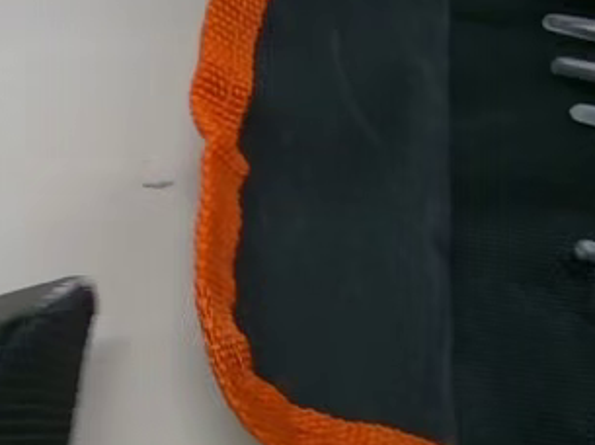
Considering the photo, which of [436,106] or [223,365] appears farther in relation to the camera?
[436,106]

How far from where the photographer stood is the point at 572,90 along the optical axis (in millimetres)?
157

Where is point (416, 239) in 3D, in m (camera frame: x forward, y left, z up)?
(0.131, -0.020, -0.003)

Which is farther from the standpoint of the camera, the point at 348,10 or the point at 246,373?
the point at 348,10

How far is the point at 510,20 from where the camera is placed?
16.3 centimetres

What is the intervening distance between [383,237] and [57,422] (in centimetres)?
6.2

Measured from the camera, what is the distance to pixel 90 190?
5.33 inches

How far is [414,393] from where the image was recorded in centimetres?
11.7

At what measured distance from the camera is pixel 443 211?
5.44 inches

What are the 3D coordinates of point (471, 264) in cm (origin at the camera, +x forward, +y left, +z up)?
(13.7, -3.1, -0.7)

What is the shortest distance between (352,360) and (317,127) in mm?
42

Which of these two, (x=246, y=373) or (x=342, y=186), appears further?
(x=342, y=186)

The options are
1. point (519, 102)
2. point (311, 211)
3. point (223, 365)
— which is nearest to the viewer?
point (223, 365)

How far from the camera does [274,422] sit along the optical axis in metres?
0.104

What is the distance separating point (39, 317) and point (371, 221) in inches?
2.48

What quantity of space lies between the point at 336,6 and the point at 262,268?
0.054 metres

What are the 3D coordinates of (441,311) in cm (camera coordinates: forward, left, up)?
(12.8, -2.4, -1.5)

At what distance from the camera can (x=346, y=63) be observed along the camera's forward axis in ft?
0.462

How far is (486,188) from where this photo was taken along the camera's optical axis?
5.67 inches

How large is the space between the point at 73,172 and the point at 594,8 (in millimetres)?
115

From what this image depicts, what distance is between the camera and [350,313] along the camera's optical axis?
0.392ft

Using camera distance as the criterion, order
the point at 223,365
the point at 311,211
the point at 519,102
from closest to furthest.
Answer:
1. the point at 223,365
2. the point at 311,211
3. the point at 519,102

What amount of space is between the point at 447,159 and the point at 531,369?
4.1 cm
